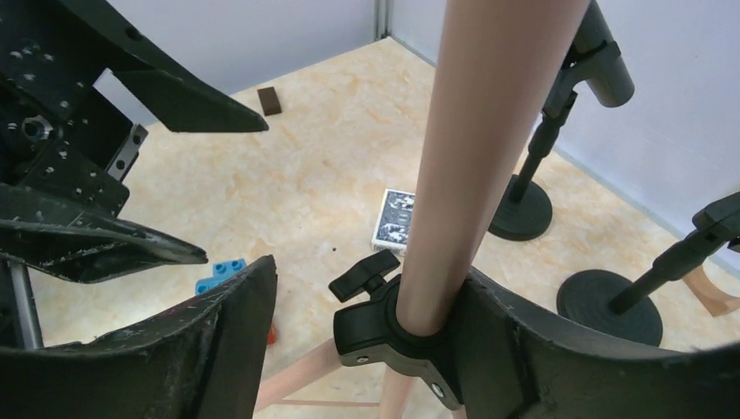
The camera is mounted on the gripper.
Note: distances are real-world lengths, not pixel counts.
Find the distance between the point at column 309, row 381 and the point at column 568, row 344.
14.4 centimetres.
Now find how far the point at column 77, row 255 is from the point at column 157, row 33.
53.7 centimetres.
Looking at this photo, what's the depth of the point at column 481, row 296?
10.3 centimetres.
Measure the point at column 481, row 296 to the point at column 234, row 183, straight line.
49.8 centimetres.
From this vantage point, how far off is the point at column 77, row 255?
18.1 centimetres.
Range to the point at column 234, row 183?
54.2 centimetres.
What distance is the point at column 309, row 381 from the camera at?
18.2 centimetres.
